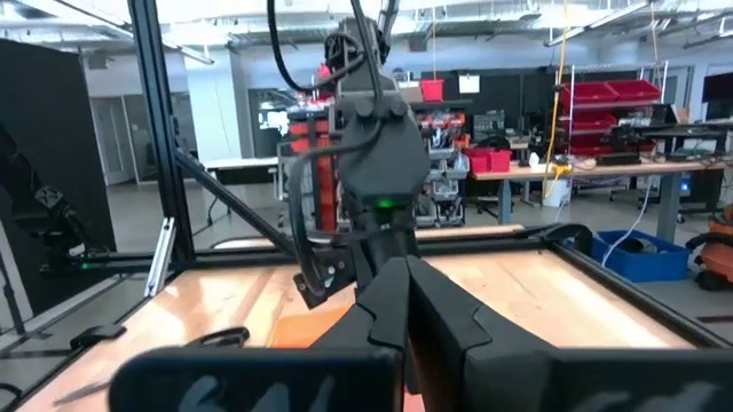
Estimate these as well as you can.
Operator: If I drew a straight line from point (656, 364) to point (459, 90), how long would it be?
A. 4.49 meters B. 9.03 meters
Robot: A. 4.49 meters
Operator: Estimate the camera's range to point (644, 174).
A. 2.27 meters B. 5.85 meters C. 3.64 meters D. 9.40 meters
Robot: A. 2.27 meters
Operator: Measure how far point (13, 119) and point (323, 218) are from each other.
A. 1.87 meters B. 1.26 meters C. 0.85 meters
Robot: A. 1.87 meters
